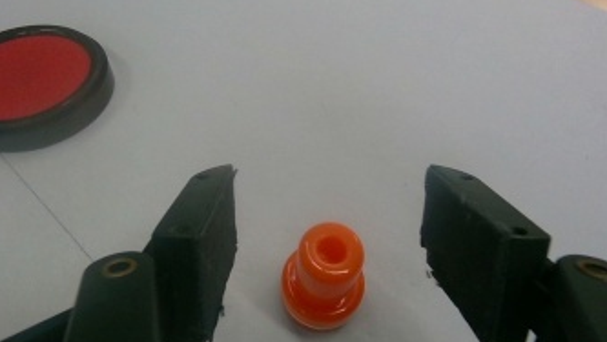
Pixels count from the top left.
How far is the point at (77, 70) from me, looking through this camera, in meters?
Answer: 0.173
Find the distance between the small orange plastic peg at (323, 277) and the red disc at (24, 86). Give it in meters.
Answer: 0.154
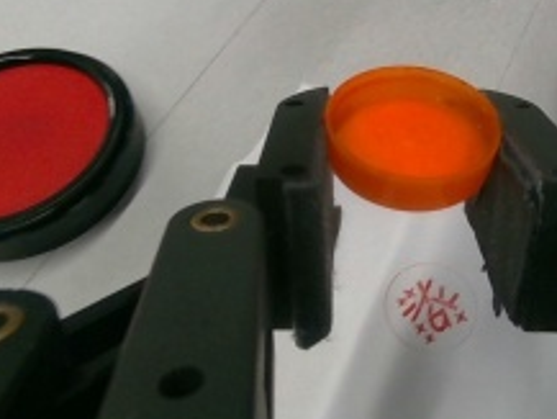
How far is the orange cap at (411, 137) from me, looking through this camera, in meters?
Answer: 0.076
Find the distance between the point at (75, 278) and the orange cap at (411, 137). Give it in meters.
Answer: 0.115
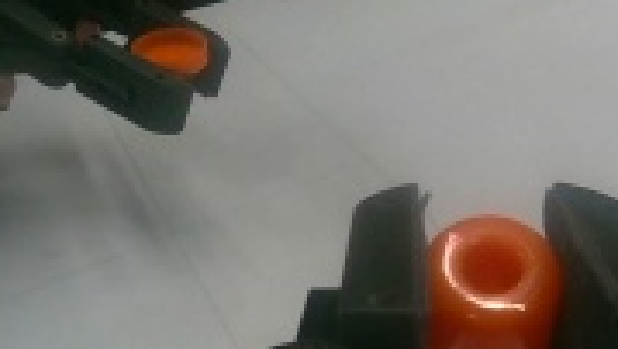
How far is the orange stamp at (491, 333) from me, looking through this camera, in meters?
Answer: 0.086
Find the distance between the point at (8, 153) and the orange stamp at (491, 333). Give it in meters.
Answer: 0.370
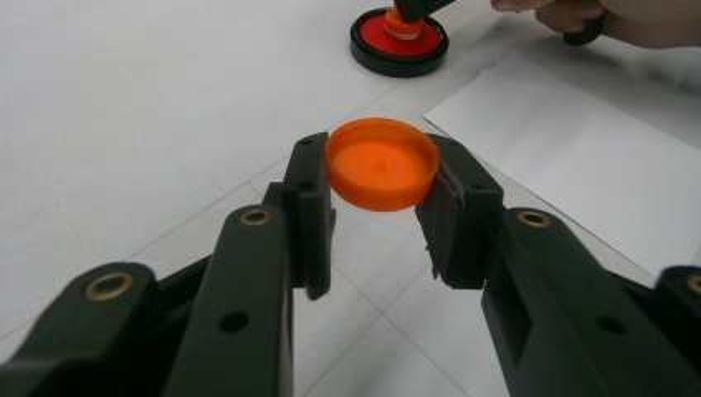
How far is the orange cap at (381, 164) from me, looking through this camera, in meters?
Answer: 0.105
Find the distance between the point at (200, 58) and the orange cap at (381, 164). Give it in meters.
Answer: 0.191
